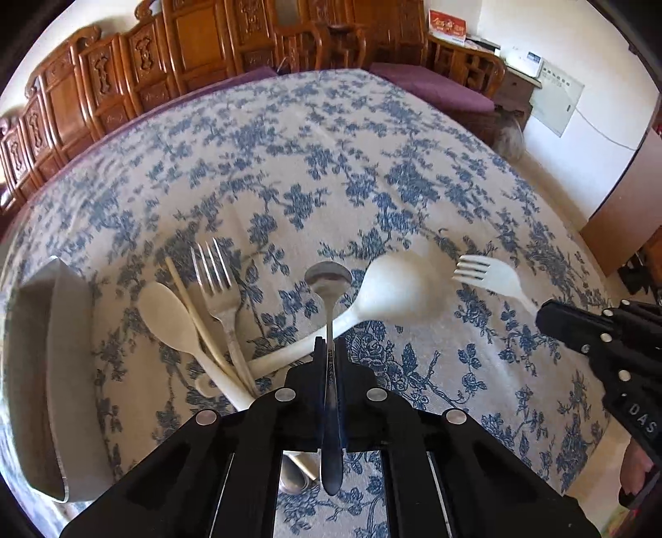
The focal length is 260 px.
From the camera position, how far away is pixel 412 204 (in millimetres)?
220

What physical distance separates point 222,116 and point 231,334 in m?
0.37

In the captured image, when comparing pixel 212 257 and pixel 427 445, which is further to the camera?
pixel 212 257

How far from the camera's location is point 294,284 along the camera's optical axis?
0.584ft

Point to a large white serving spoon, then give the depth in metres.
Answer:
(397,286), 0.142 metres

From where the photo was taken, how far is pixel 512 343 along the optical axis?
15.5cm

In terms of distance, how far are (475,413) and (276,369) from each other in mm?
135

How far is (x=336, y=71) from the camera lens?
0.46 metres

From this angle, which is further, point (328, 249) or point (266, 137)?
point (266, 137)

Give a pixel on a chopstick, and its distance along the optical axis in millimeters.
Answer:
(186, 298), 164 millimeters

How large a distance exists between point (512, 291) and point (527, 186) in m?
0.24

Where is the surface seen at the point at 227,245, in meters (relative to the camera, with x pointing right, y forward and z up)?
(-0.084, 0.194, 0.029)

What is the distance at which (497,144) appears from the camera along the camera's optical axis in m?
1.12

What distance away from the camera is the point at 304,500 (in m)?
0.11

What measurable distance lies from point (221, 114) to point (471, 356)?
0.47m

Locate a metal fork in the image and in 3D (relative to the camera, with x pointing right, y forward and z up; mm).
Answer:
[215, 269], at (-89, 182, 9)

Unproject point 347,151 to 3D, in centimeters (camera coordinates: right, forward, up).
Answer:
(1.9, 26.1, 14.7)

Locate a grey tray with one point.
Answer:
(54, 373)

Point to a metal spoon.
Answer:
[329, 275]

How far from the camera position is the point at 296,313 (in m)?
0.17

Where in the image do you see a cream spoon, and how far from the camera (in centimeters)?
[166, 315], 15.4 centimeters

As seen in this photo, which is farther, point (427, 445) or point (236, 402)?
point (236, 402)

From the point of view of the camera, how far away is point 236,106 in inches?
13.61
